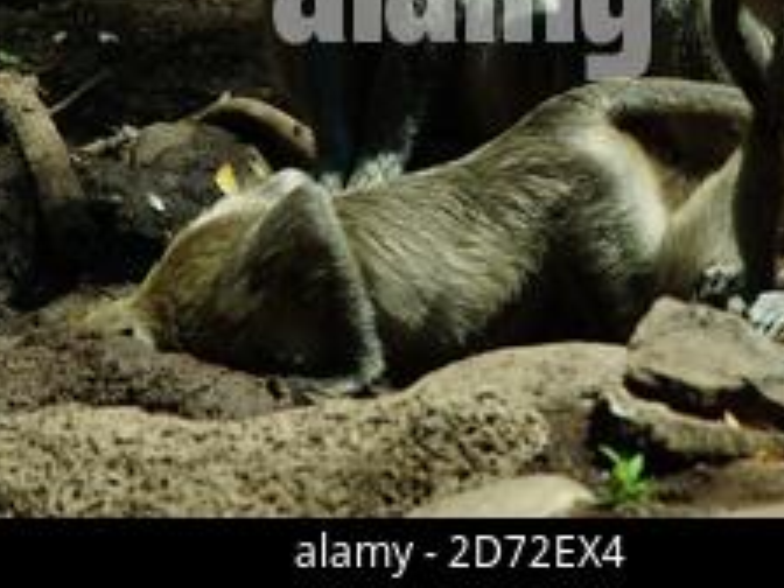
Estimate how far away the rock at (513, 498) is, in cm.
1092.3
